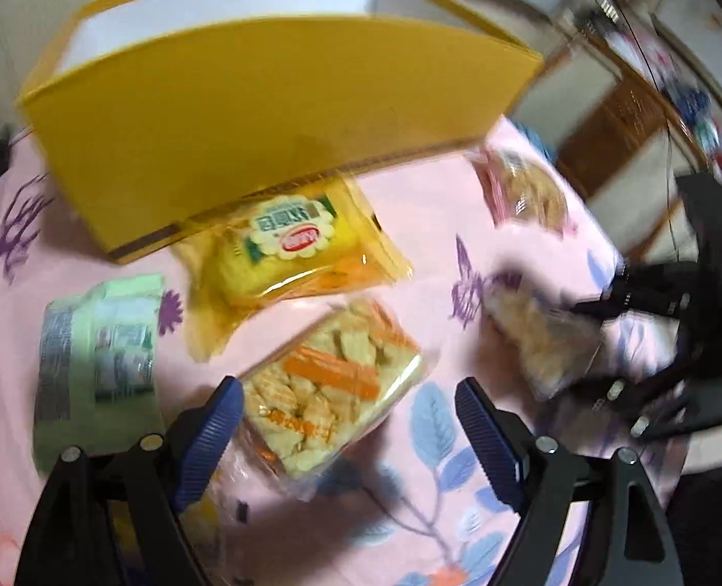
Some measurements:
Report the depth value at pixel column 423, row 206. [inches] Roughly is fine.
9 in
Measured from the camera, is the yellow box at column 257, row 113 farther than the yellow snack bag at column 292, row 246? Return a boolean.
false
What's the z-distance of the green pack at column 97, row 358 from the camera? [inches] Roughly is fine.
4 in
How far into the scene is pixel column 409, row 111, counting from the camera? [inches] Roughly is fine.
6 in
